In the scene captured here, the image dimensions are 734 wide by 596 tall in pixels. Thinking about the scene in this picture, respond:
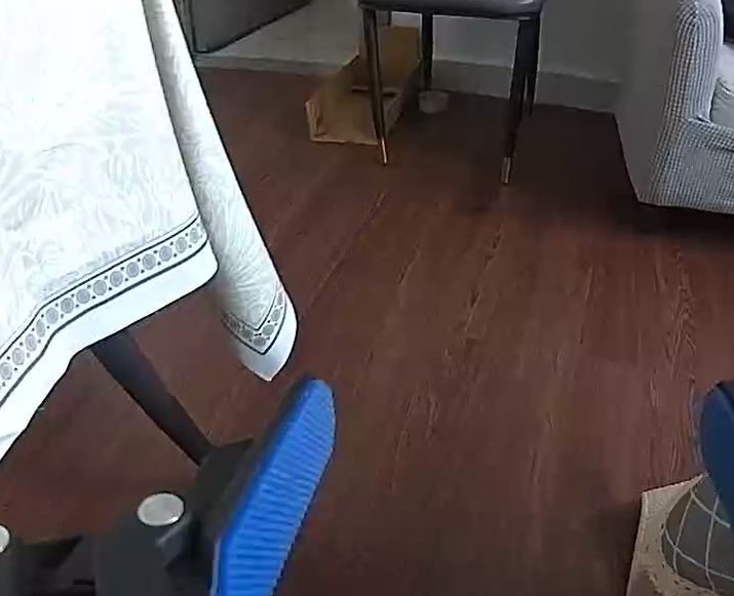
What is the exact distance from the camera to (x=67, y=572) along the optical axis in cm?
8.4

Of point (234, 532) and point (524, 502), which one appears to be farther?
point (524, 502)

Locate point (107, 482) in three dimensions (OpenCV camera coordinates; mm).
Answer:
(-396, 277, 859)

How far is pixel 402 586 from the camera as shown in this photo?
0.722 metres

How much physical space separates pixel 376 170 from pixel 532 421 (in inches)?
30.63

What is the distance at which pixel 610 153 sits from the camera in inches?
57.35

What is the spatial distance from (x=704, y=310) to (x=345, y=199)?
782 millimetres

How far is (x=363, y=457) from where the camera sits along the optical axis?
0.877 m

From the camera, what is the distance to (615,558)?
2.321ft

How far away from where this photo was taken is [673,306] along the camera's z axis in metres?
1.033

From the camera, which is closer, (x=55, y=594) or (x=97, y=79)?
(x=55, y=594)

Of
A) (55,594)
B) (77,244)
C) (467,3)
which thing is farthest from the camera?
(467,3)

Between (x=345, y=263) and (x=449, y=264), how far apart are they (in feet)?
0.649

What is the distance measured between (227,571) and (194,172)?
41.9 cm

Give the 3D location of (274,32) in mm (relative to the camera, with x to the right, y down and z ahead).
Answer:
(-403, -1027, 2335)

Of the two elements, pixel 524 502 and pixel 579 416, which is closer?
pixel 524 502

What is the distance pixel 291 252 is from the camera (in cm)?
124.9

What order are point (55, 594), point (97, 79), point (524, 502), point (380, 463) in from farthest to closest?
point (380, 463), point (524, 502), point (97, 79), point (55, 594)

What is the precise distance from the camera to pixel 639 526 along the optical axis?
0.734 meters

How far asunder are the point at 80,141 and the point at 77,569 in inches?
13.67

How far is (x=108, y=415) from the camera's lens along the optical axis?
955 millimetres

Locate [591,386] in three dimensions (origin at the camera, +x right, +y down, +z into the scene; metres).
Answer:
(0.341, 0.142, 0.927)

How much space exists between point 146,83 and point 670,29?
854 millimetres
